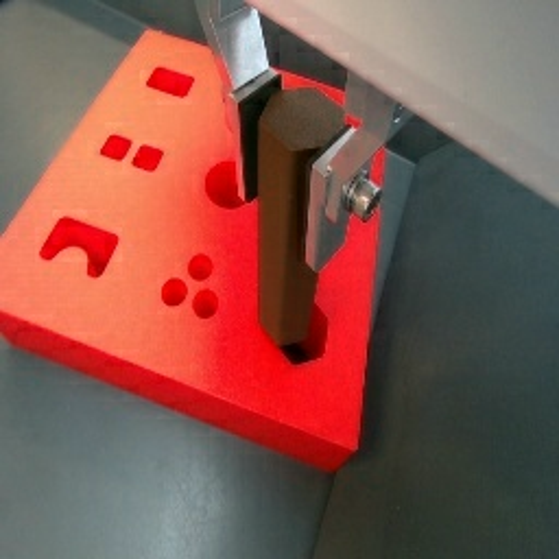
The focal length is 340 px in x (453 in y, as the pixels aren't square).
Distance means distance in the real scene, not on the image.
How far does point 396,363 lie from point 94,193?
221 mm

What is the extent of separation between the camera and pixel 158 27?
0.396 m

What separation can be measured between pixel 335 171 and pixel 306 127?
0.069 feet

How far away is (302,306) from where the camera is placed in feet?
0.580

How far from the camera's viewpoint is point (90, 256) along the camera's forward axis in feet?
0.769

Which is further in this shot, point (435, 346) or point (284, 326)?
point (435, 346)

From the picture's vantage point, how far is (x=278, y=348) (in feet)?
0.647

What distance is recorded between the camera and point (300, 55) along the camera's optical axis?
349 millimetres

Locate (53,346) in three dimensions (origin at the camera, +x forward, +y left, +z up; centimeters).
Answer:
(20.7, 13.5, -3.1)

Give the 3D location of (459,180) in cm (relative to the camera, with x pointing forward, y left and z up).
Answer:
(28.7, -15.8, 6.3)

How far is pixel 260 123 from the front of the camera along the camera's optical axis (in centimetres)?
12.7

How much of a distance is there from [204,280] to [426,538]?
16.3 centimetres

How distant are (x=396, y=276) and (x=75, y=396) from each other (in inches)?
9.55

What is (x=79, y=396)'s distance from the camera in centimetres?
22.2

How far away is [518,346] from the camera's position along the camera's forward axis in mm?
181

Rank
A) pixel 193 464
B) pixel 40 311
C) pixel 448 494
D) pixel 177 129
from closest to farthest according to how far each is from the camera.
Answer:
1. pixel 448 494
2. pixel 40 311
3. pixel 193 464
4. pixel 177 129

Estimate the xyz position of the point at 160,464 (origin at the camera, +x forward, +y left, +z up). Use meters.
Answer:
(0.210, 0.070, -0.086)

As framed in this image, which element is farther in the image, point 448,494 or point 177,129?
point 177,129

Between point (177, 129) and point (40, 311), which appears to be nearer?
point (40, 311)

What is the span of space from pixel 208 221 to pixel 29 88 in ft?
0.842

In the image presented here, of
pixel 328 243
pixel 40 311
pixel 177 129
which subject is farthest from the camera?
pixel 177 129

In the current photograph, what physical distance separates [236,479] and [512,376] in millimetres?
161

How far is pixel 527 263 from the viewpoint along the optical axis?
0.205 m
